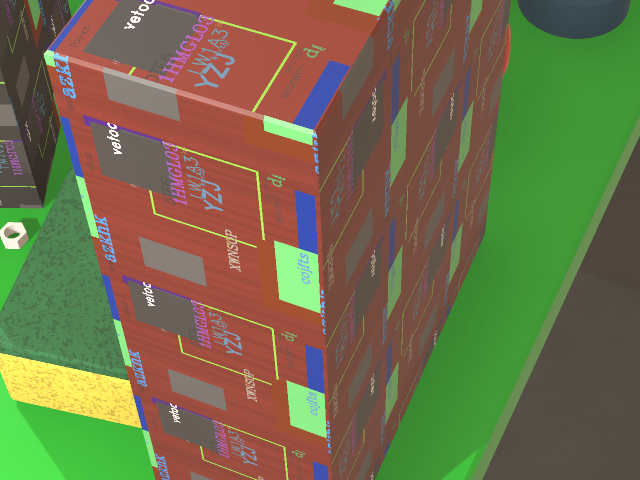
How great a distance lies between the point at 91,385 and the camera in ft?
1.54

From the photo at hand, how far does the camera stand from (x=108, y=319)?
469mm

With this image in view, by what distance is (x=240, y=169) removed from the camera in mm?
303

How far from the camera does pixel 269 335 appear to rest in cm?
35.4

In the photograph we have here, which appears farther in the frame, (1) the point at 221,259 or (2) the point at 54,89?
(1) the point at 221,259

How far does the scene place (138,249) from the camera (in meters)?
0.35

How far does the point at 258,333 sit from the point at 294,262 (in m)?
0.04

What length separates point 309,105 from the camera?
0.943 feet

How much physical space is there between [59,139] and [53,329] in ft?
0.43

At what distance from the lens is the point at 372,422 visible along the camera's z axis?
0.43 meters

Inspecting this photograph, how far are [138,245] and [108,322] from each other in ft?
0.42

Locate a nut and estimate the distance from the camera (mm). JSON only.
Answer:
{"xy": [11, 230], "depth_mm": 541}

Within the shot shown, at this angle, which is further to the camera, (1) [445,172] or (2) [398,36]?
(1) [445,172]

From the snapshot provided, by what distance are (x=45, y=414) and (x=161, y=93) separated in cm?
22.9

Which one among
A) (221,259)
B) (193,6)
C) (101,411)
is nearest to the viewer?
(193,6)

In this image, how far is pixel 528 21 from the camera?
1.998 feet

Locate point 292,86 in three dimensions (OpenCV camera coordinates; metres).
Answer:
(-0.006, -0.033, 0.291)

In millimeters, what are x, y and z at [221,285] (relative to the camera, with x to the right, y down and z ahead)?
(-25, 12, 344)
